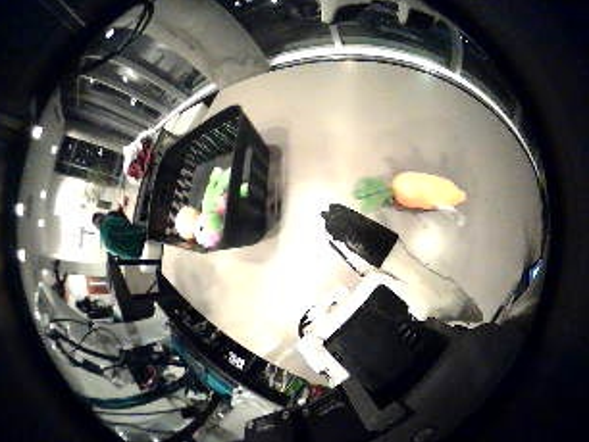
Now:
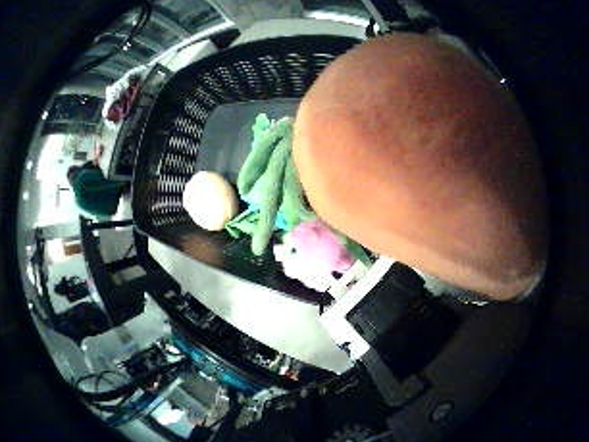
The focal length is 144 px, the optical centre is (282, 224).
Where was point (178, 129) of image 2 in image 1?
[174, 185]
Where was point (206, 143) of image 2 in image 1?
[193, 191]
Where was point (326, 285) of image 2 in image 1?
[202, 239]
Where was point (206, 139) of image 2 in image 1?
[192, 189]
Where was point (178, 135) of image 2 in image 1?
[174, 188]
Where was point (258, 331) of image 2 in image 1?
[229, 327]
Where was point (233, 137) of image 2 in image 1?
[205, 185]
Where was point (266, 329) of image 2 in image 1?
[233, 324]
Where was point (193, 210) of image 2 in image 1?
[178, 228]
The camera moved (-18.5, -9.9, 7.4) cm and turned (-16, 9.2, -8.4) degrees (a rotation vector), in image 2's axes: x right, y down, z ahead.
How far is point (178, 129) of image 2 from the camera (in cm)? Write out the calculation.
In image 1: (174, 185)
Lens distortion: too large to triangulate
Estimated depth ≈ 22.4 cm
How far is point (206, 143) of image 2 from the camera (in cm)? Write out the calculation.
In image 1: (193, 191)
Lens distortion: too large to triangulate
Estimated depth ≈ 27.2 cm
